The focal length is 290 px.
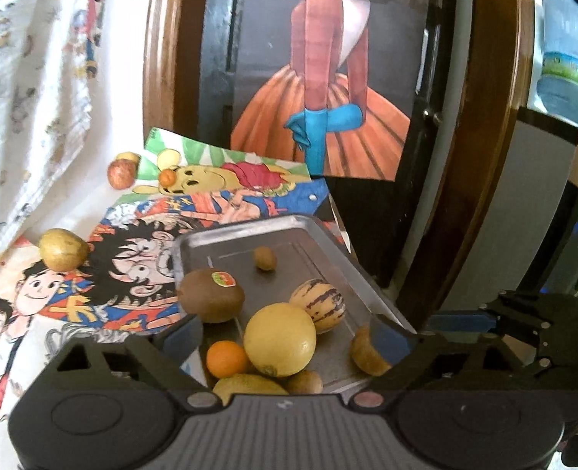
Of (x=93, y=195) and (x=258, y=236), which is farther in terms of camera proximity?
(x=93, y=195)

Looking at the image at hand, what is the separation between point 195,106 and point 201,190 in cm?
35.7

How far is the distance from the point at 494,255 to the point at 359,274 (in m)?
0.588

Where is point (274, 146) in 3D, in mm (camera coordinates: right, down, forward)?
(-44, -278, 864)

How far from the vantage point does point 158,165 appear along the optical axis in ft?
1.850

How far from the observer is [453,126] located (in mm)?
830

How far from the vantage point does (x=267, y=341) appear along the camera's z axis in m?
0.193

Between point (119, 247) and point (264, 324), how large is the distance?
0.261 m

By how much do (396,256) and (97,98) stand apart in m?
1.231

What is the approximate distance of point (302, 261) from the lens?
35.1 cm

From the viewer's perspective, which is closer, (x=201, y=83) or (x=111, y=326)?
(x=111, y=326)

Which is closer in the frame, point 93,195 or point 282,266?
point 282,266

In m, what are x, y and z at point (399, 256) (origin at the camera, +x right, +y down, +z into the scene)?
(0.499, 0.093, 1.217)

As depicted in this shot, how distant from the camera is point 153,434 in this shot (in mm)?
41

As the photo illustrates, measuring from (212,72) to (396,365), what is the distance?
2.780 ft

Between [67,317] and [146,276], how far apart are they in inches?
4.34

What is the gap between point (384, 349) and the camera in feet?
0.381

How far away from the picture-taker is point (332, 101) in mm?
815

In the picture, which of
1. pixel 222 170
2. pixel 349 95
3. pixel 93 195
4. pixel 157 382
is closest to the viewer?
pixel 157 382

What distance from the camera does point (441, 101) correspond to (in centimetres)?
86.5

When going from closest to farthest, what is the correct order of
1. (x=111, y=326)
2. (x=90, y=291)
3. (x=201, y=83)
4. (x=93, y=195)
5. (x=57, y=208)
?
(x=111, y=326) → (x=90, y=291) → (x=57, y=208) → (x=93, y=195) → (x=201, y=83)

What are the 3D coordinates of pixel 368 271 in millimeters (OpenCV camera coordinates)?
(361, 161, 1240)

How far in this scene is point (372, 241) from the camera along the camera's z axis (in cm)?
115.1
